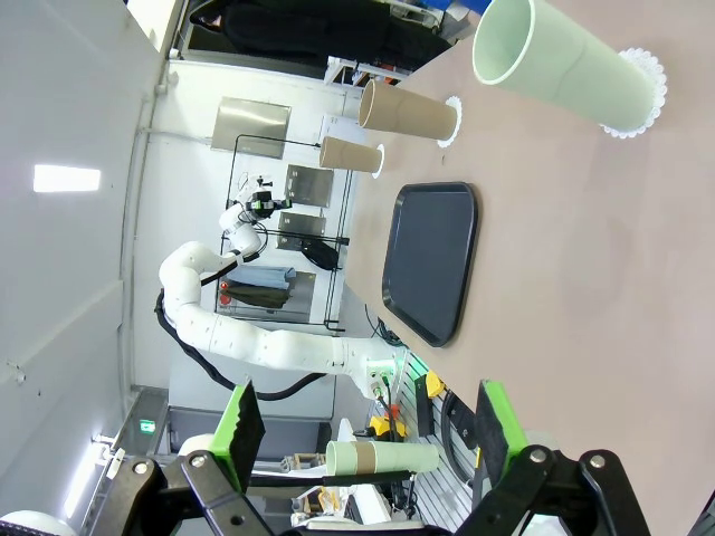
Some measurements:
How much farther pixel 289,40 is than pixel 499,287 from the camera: 1.65 metres.
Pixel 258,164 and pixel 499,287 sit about 3.96 metres from each other.
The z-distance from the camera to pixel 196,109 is 3.81 metres.
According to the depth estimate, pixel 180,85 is 3.71 metres from the camera.
